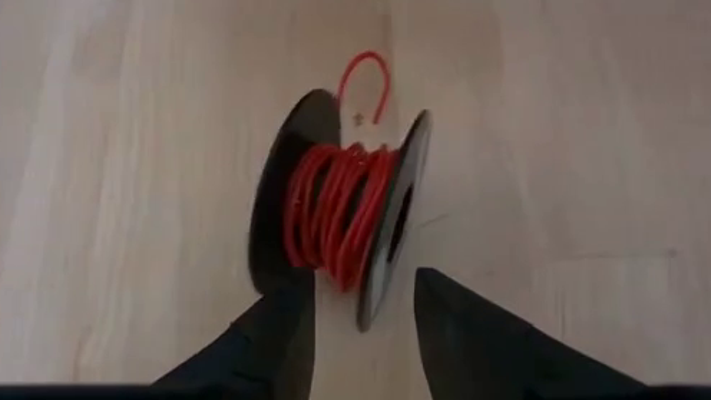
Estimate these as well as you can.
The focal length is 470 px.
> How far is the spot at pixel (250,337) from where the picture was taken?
Around 6.8 cm.
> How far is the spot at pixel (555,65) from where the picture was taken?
Around 19.2 cm.
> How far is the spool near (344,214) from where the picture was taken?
Around 13.3 cm.
